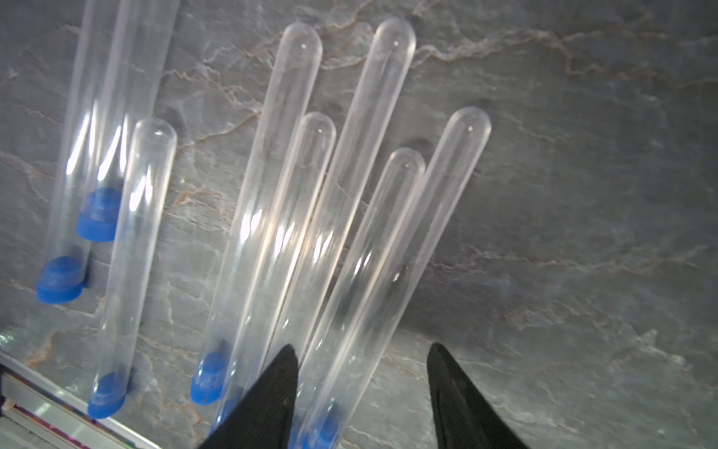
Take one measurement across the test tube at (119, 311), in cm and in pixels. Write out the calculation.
Physical size ~ 15.5 cm
Opposite edges: (98, 418), (158, 119)
Size in the image = sqrt((158 - 98)**2 + (418 - 119)**2) = 305 px
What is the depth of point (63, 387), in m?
0.161
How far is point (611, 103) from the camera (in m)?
0.080
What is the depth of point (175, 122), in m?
0.106
